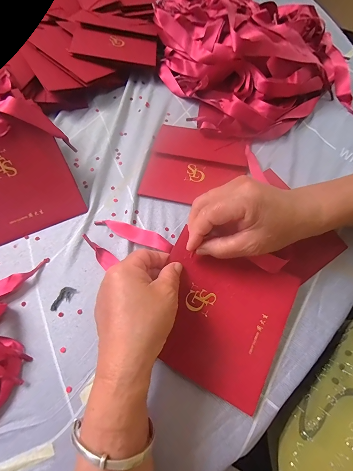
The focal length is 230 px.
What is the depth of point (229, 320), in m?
0.229
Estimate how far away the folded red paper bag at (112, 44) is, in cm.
40.2
